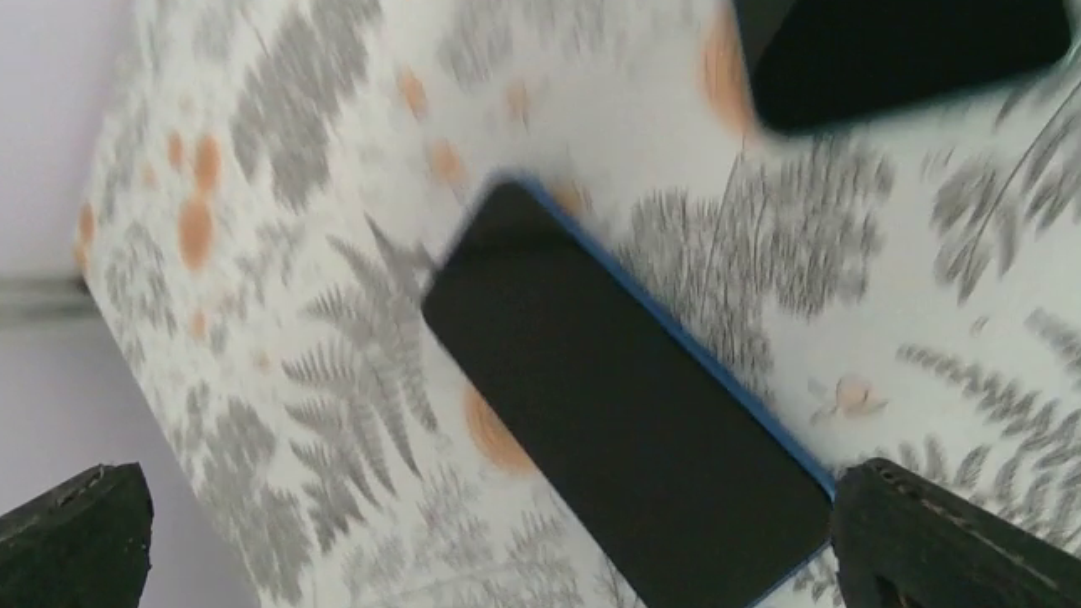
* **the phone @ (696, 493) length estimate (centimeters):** 15
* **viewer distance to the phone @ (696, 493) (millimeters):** 208
